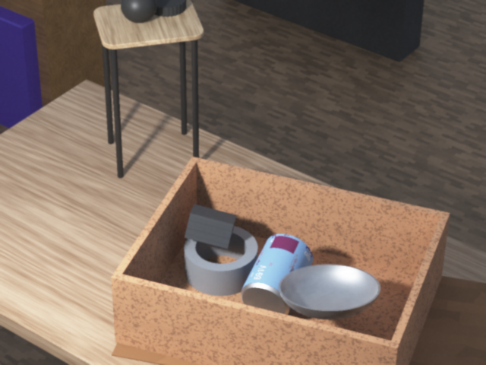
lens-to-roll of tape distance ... 1.97 m.
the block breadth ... 0.07 m.
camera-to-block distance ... 1.99 m.
